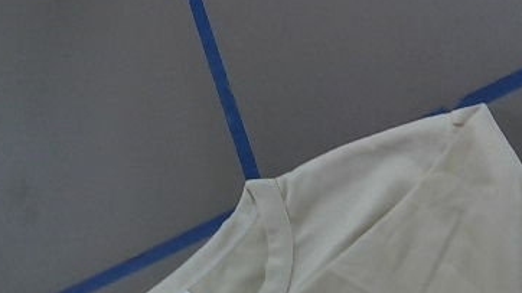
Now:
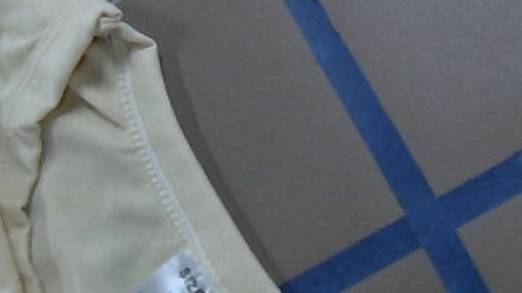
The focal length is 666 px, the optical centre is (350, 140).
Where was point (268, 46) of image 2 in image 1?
[208, 115]
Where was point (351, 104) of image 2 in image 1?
[238, 146]
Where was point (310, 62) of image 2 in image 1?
[224, 125]
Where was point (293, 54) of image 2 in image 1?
[218, 120]
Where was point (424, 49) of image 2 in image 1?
[271, 124]
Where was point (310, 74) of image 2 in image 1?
[224, 130]
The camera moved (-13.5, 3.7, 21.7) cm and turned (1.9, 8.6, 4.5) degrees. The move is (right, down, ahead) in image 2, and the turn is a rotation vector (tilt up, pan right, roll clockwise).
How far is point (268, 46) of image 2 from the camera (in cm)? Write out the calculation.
Same point in image 1: (208, 115)
Lens distortion: small
With the camera's turn undone = (208, 115) rotated by (-1.9, -8.6, -4.5) degrees = (99, 152)
Shift in x = 99 - 268 = -169 px
Pixels from centre = 99 - 350 = -251 px
Depth = (focal length * move right - pixels from centre * move ahead) / shift = (666 * (-13.5) - (-251) * 21.7) / (-169) = (-8991 - (-5446.7)) / (-169) = -3544.3 / (-169) = 21.0 cm
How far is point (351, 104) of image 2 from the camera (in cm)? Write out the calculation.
Same point in image 1: (238, 146)
Lens distortion: small
With the camera's turn undone = (238, 146) rotated by (-1.9, -8.6, -4.5) degrees = (133, 182)
Shift in x = 133 - 351 = -218 px
Pixels from centre = 133 - 350 = -217 px
Depth = (focal length * move right - pixels from centre * move ahead) / shift = (666 * (-13.5) - (-217) * 21.7) / (-218) = (-8991 - (-4708.9)) / (-218) = -4282.1 / (-218) = 19.6 cm
